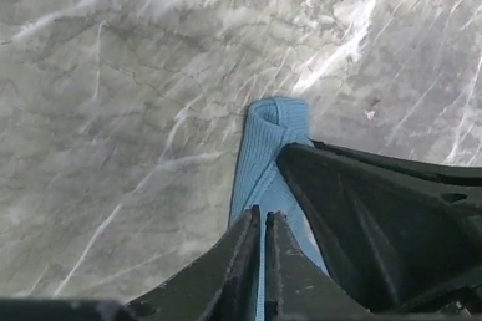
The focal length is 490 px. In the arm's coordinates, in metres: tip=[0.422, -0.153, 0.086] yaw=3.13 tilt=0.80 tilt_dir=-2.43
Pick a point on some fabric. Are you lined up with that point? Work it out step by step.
Fabric: at (277, 122)
Spot straight below the gripper: (163, 153)
Error right in the picture ≈ 0.052 m
Error up in the picture ≈ 0.007 m
Picture right, in the arm's axes = (cos(yaw), sin(yaw)) = (cos(3.13), sin(3.13)) = (-1.000, 0.012)
Picture up, in the arm's axes = (-sin(yaw), cos(yaw)) = (-0.012, -1.000)
Move = error right × picture right + error up × picture up = 0.052 × (-1.000, 0.012) + 0.007 × (-0.012, -1.000) = (-0.052, -0.006) m
Goal = tip + move = (0.422, -0.153) + (-0.052, -0.006) = (0.370, -0.159) m
Length of the move = √((-0.052)² + (-0.006)²) = 0.052 m
Lined up (within 0.02 m)? 0.052 ≥ 0.02, so no
